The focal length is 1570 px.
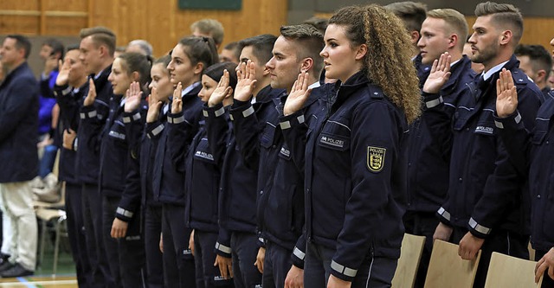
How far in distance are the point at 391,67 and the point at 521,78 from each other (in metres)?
1.40

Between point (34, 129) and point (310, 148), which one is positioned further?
point (34, 129)

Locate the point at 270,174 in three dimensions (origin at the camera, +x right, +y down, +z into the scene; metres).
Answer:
(-0.03, 0.13, 6.84)

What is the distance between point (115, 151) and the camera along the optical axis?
10147 millimetres

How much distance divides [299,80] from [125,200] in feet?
11.8

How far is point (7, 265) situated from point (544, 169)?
7.87m

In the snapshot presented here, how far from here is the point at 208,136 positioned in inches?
315

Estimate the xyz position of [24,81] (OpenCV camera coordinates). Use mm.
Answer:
(-2153, -532, 13428)

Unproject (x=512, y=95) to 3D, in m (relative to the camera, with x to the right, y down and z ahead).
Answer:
(0.97, -0.20, 6.47)

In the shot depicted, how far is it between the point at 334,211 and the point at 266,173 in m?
1.31

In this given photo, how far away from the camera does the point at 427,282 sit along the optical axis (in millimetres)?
6980

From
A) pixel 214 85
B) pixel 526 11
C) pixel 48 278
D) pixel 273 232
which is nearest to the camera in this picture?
pixel 273 232

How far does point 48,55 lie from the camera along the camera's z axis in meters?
17.2

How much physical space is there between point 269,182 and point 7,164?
6691 mm

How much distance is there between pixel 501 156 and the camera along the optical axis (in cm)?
674

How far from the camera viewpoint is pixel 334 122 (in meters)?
5.61

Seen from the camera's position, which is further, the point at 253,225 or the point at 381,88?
the point at 253,225

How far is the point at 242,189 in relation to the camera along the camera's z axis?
763 centimetres

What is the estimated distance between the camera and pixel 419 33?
27.8ft

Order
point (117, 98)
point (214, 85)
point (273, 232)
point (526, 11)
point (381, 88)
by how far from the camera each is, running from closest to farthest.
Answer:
1. point (381, 88)
2. point (273, 232)
3. point (214, 85)
4. point (117, 98)
5. point (526, 11)

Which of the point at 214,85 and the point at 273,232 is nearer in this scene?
the point at 273,232

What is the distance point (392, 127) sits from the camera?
17.8 ft

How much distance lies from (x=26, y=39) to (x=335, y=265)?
9034mm
